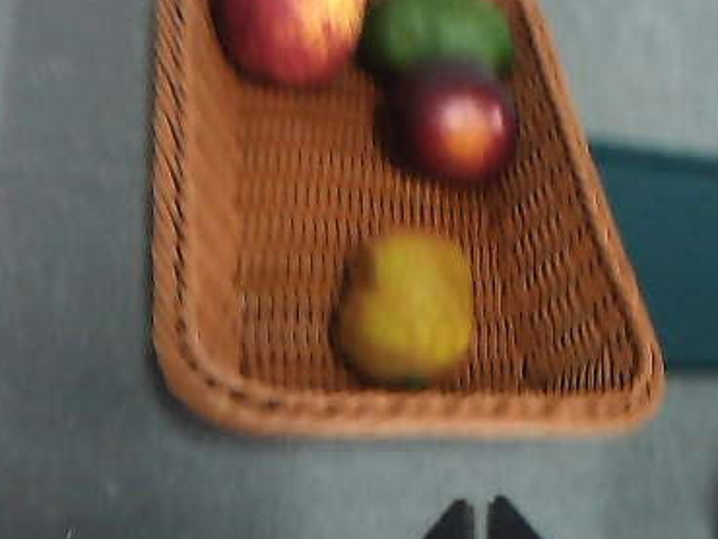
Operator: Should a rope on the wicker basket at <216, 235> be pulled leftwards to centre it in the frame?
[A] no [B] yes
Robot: A
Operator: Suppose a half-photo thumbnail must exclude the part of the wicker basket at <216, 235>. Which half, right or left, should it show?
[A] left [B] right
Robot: B
